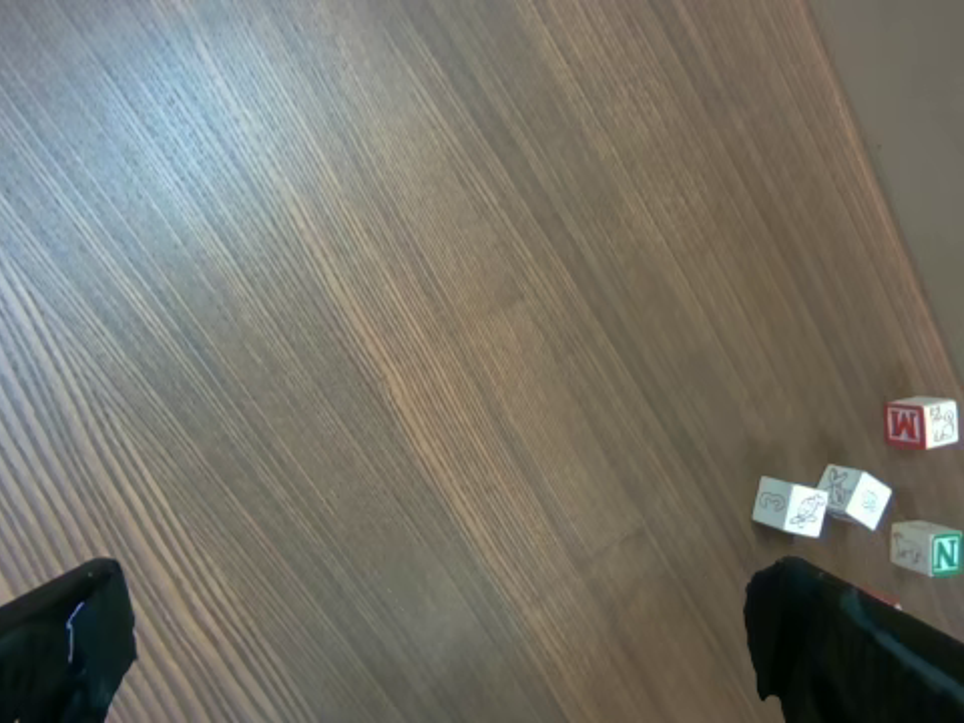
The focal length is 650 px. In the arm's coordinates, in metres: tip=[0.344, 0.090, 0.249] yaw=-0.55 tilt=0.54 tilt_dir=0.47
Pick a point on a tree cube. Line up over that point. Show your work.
Tree cube: at (792, 505)
Going straight down, the gripper lands at: (303, 423)
Error right in the picture ≈ 0.300 m
Error up in the picture ≈ -0.054 m
Picture right, in the arm's axes = (cos(yaw), sin(yaw)) = (cos(-0.55), sin(-0.55)) = (0.853, -0.523)
Picture up, in the arm's axes = (-sin(yaw), cos(yaw)) = (0.523, 0.853)
Move = error right × picture right + error up × picture up = 0.300 × (0.853, -0.523) + (-0.054) × (0.523, 0.853) = (0.228, -0.203) m
Goal = tip + move = (0.344, 0.090) + (0.228, -0.203) = (0.572, -0.113) m
Length of the move = √(0.228² + (-0.203)²) = 0.305 m
Lined up before moving (within 0.02 m)? 0.305 ≥ 0.02, so no
